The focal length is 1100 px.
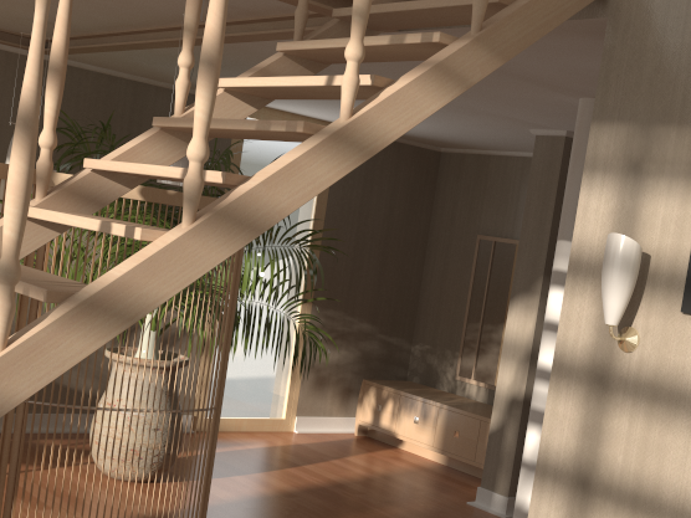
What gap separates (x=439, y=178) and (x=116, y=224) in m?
6.49

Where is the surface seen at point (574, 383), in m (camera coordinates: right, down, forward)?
(0.73, 0.40, 3.47)

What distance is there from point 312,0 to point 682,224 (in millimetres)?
1721

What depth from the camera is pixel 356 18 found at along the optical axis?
298 centimetres

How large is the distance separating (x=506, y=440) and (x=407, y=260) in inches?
103

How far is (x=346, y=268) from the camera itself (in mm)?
8711

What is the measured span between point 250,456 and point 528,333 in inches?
83.2

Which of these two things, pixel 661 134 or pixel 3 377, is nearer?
pixel 3 377

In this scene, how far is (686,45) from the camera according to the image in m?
3.27

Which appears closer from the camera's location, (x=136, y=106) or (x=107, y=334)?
(x=107, y=334)

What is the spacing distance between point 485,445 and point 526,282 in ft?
4.70

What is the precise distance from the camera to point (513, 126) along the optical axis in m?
6.82

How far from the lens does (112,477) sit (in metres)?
6.34

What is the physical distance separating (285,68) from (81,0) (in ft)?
6.09

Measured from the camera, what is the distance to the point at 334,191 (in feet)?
28.1

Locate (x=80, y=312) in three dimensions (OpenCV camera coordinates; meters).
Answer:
(-0.60, 0.12, 2.58)

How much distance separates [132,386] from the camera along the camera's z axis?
6.27m

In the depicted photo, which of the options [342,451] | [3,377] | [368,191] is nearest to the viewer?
[3,377]

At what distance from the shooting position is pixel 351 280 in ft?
28.7

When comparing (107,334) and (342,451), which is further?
(342,451)

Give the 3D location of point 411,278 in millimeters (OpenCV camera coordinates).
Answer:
(552, 165, 9130)

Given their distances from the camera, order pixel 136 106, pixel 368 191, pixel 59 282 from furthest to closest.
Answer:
1. pixel 368 191
2. pixel 136 106
3. pixel 59 282

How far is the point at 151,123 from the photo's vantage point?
7618 millimetres
